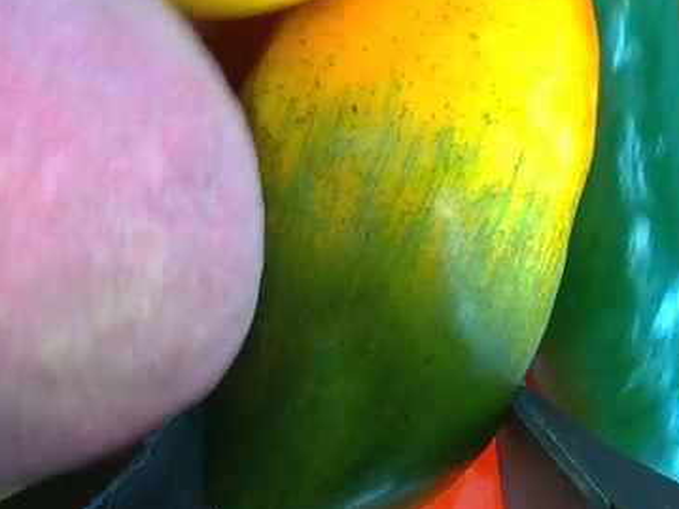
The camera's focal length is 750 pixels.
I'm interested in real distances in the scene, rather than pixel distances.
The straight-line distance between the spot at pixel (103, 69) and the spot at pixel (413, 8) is 4.5 cm.
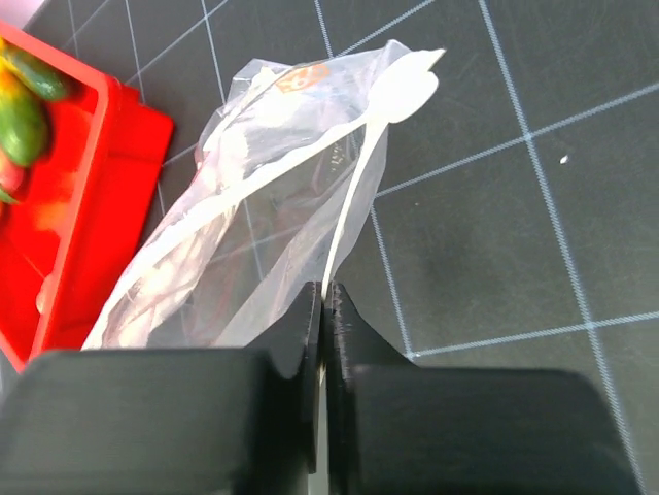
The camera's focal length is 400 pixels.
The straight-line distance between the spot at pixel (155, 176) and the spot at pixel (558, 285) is 34.9 cm.
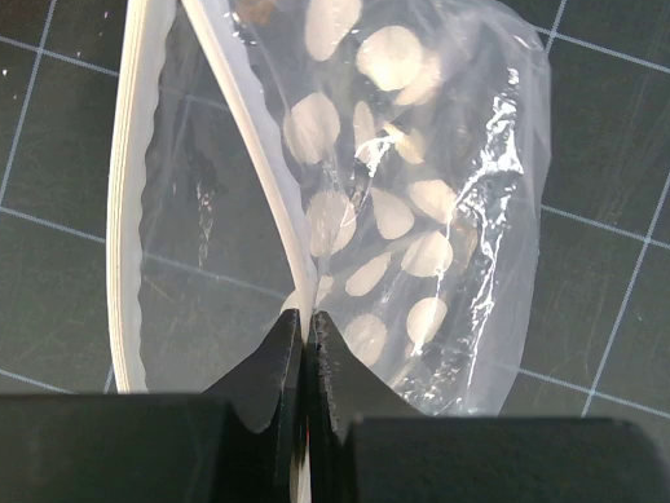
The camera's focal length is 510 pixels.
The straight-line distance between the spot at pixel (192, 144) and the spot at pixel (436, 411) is 23.9 cm.
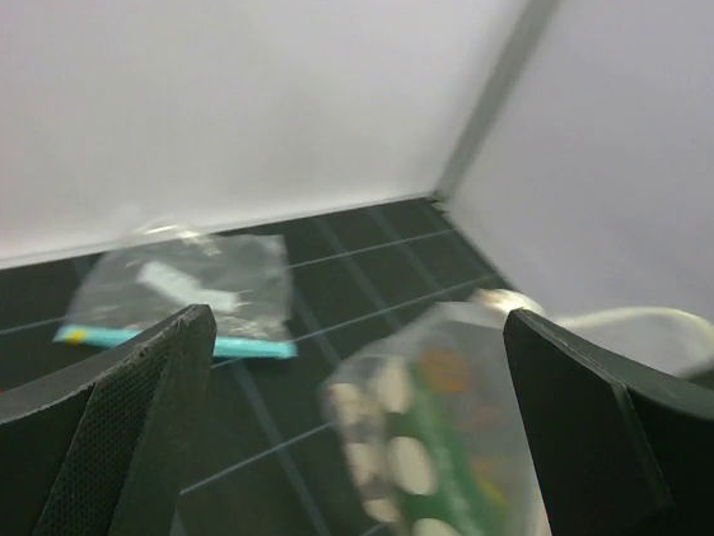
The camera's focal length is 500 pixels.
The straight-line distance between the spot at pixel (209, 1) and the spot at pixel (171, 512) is 48.3 cm.
